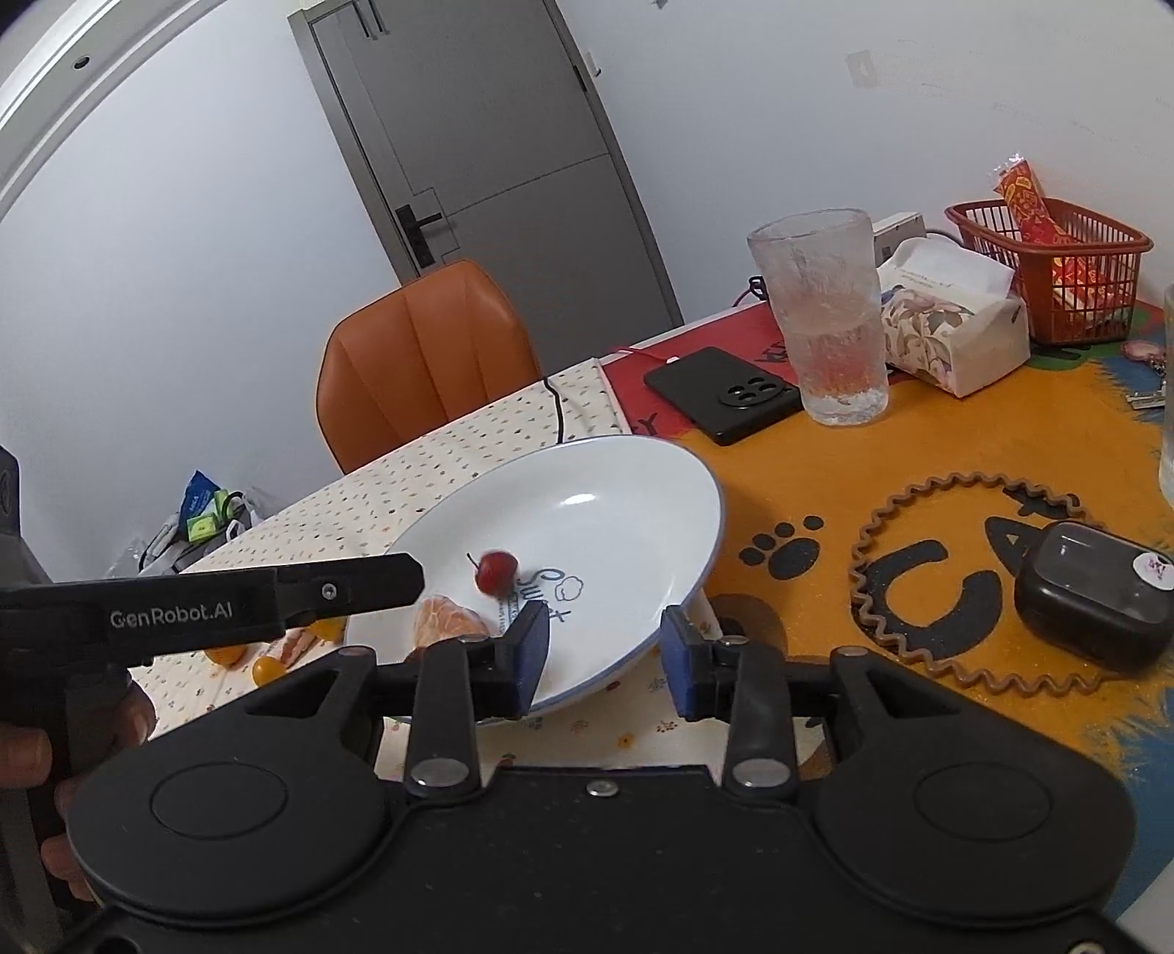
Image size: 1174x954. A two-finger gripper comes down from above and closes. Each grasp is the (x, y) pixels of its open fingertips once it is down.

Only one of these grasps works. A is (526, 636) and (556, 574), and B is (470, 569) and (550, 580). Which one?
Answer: B

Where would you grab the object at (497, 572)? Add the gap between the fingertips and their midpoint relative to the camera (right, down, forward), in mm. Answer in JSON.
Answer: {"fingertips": [[464, 585], [539, 584]], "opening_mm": 53, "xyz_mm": [-57, 56, 299]}

